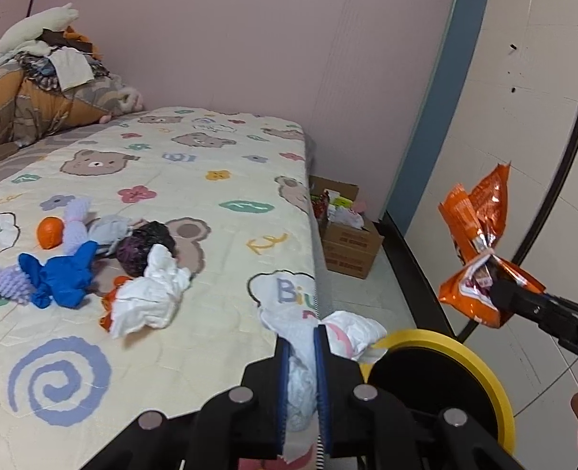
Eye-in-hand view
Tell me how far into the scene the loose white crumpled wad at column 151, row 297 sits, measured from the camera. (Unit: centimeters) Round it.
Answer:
27 cm
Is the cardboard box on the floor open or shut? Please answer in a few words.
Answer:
It is open.
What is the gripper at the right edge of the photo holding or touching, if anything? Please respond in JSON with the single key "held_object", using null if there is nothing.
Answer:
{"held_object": "orange crumpled wrapper-like item"}
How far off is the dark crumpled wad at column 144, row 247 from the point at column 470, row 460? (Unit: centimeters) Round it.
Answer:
37 cm
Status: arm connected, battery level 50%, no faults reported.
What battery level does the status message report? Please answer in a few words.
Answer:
50%
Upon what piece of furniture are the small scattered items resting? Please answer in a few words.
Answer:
A bed
